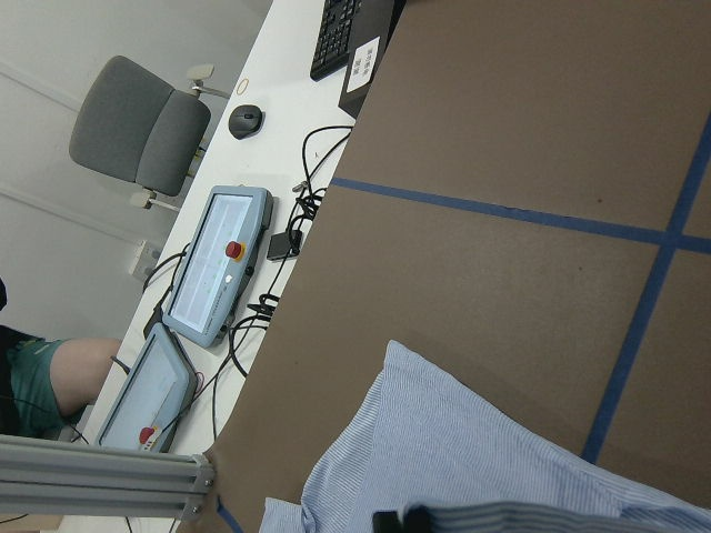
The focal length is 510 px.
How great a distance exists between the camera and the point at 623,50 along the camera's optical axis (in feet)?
1.374

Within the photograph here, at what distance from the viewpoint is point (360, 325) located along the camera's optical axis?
0.526 metres

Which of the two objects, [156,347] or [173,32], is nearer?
[156,347]

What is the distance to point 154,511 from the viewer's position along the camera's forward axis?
0.564 m

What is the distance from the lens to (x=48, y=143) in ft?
6.746

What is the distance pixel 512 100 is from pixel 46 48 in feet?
7.005

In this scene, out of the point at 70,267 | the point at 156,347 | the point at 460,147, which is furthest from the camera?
the point at 70,267

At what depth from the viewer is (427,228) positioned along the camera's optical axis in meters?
0.505

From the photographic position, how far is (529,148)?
1.486ft

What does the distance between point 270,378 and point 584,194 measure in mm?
390

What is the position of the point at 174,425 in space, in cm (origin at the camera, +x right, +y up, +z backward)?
(-32.3, -28.6, -91.2)

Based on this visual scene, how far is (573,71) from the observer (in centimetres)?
44.7

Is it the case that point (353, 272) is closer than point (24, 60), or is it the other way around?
point (353, 272)

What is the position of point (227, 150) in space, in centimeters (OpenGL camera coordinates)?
(-29.3, 25.9, -116.2)

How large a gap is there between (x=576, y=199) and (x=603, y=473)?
0.202 meters

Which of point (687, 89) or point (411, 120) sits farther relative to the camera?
point (411, 120)

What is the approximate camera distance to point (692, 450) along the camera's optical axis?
0.970 feet

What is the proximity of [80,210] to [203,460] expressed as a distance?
1919 millimetres

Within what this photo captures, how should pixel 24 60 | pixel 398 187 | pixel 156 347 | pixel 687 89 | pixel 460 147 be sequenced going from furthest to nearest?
pixel 24 60 → pixel 156 347 → pixel 398 187 → pixel 460 147 → pixel 687 89

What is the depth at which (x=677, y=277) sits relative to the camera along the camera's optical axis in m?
0.334

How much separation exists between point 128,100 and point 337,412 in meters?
1.811

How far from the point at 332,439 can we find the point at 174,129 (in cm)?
174.8

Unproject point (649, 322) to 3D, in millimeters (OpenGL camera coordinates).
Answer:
(192, -38, -336)
